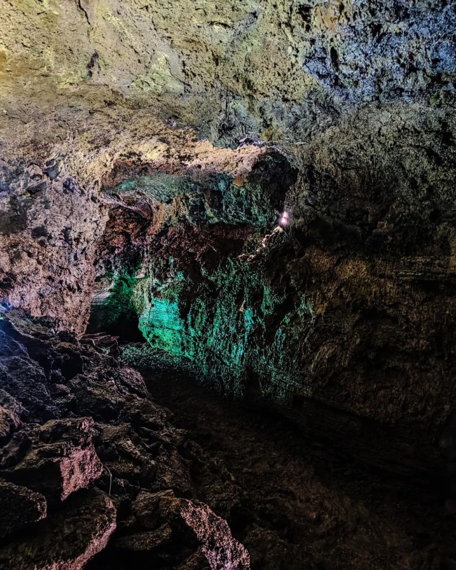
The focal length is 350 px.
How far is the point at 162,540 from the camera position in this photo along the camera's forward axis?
6.70 feet

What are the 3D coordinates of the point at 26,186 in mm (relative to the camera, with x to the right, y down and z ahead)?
(-1730, -844, 3023)

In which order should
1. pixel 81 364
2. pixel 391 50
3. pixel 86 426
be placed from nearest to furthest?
1. pixel 391 50
2. pixel 86 426
3. pixel 81 364

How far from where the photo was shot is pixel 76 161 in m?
3.13

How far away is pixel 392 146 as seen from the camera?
8.56 ft

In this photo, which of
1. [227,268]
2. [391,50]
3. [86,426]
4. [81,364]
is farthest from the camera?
[227,268]

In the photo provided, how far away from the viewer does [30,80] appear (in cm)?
202

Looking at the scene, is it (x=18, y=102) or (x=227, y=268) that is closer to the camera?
(x=18, y=102)

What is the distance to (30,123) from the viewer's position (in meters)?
2.42

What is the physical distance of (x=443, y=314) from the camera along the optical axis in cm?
274

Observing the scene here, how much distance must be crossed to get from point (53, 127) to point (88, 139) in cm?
33

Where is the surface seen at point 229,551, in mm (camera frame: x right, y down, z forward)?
(10, 1630, 2150)

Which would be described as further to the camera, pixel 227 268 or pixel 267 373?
pixel 227 268

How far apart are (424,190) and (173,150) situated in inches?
85.0

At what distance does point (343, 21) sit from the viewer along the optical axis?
1746 mm

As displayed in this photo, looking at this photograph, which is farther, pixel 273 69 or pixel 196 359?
pixel 196 359

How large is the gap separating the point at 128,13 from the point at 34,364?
2.65 m

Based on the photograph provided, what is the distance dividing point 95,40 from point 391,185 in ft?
7.45

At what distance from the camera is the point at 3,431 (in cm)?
217

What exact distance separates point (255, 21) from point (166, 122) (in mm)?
1044

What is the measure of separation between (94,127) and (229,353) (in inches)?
105

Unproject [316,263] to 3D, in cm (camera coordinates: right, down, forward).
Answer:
(87, -22, 345)

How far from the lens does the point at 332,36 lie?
1839 mm
